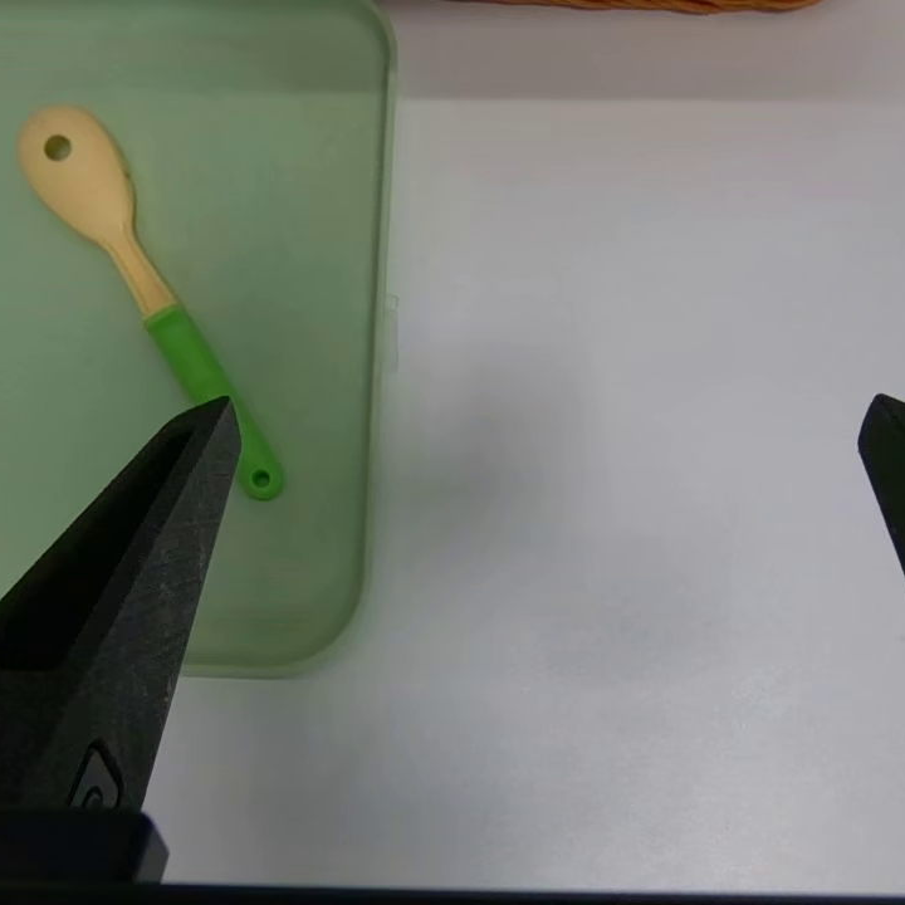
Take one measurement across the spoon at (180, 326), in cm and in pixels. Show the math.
Real size ≈ 16.8 cm
Endpoints: (37, 110), (283, 480)
Size in pixels = √((283 − 37)² + (480 − 110)²) = 444 px
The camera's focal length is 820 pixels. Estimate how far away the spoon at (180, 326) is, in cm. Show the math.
Depth = focal length × real size / size in pixels = 820 × 16.8 / 444 = 31.0 cm
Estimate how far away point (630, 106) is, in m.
0.327
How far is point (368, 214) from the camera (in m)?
0.318
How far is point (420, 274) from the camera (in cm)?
31.5
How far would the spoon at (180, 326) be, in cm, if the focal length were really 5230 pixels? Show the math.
Depth = focal length × real size / size in pixels = 5230 × 16.8 / 444 = 197.9 cm
